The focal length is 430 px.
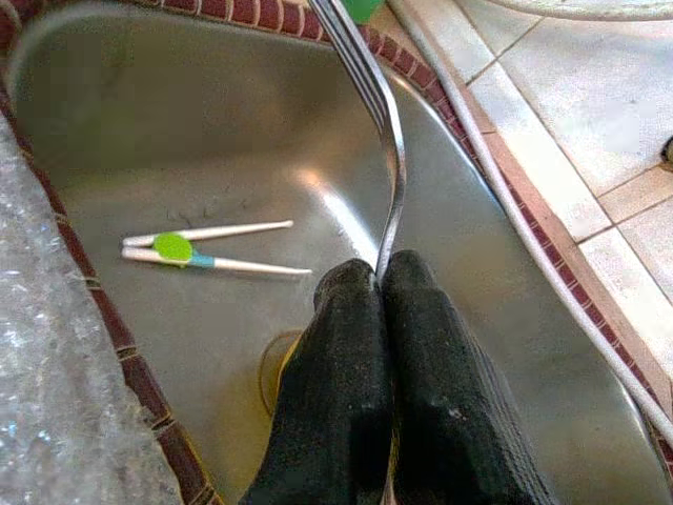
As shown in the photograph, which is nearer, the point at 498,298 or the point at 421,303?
the point at 421,303

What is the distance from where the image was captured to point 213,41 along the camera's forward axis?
0.224m

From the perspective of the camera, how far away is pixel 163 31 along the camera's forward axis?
0.198m

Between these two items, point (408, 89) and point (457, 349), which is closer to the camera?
point (457, 349)

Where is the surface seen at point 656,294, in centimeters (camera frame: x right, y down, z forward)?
(29.6, 4.2, 38.1)

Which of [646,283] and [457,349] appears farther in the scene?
[646,283]

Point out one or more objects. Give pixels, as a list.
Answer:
- metal fork (388, 126)

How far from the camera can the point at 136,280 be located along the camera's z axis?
0.939 ft

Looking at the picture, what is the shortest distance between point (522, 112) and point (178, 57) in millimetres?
322

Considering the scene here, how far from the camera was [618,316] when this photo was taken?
39.5 centimetres

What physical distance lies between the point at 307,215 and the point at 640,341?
13.31 inches

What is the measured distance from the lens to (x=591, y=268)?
403 mm

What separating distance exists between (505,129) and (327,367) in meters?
0.411

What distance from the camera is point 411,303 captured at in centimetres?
7.5

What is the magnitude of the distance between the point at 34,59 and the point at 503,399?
0.196m

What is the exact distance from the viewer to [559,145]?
393 mm

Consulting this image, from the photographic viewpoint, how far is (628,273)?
15.30 inches

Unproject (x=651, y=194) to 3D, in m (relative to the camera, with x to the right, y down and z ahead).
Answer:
(0.278, -0.047, 0.364)
